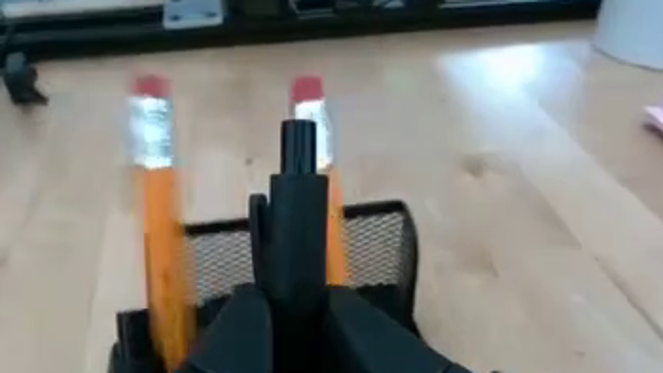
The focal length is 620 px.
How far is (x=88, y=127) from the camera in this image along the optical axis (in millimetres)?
392

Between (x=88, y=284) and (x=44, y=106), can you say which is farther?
(x=44, y=106)

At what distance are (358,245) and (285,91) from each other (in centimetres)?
21.7

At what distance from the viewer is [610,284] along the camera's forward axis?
0.287m

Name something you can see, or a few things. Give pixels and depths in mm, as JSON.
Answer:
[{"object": "black pen", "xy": [296, 214], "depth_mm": 101}]

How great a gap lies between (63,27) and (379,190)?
34.1 centimetres

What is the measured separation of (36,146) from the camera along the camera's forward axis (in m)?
0.373

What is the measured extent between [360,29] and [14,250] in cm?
34.4

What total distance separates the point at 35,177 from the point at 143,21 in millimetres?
229

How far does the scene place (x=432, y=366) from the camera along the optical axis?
7.7cm

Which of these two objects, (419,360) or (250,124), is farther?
(250,124)

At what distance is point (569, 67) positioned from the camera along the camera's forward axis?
47.9cm

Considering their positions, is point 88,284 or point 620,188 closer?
point 88,284

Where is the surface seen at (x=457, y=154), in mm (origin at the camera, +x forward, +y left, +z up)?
(374, -71, 19)

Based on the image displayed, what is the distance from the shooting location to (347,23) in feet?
1.719

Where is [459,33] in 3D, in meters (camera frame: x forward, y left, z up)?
(0.538, -0.104, 0.128)

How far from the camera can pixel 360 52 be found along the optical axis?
50.3 centimetres

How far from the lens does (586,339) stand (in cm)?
26.0
